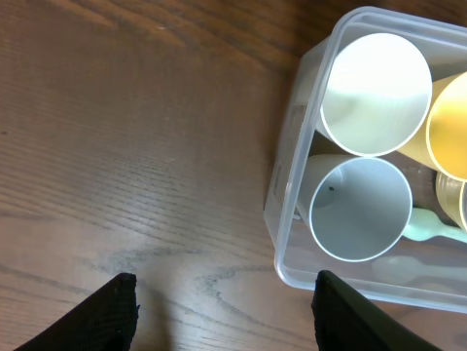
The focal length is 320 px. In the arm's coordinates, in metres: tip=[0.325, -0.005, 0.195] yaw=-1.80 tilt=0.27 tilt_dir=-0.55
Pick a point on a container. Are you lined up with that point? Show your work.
Container: pixel (459, 49)
Spot straight below the gripper: (198, 166)
Offset right in the image ~ 0.169 m
Offset up in the image ~ 0.093 m
Image right, in the arm's axes = (cos(yaw), sin(yaw)) = (cos(-1.80), sin(-1.80)) = (-0.227, -0.974)
Image up, in the arm's axes = (-sin(yaw), cos(yaw)) = (0.974, -0.227)
Move = offset right * image right + offset up * image up = 0.169 * (-0.227, -0.974) + 0.093 * (0.974, -0.227) = (0.052, -0.186) m
Goal = tip + move = (0.325, -0.005) + (0.052, -0.186) = (0.377, -0.191) m
Length of the move = sqrt(0.052**2 + (-0.186)**2) = 0.193 m
Lined up (within 0.02 m)? 0.193 >= 0.02, so no
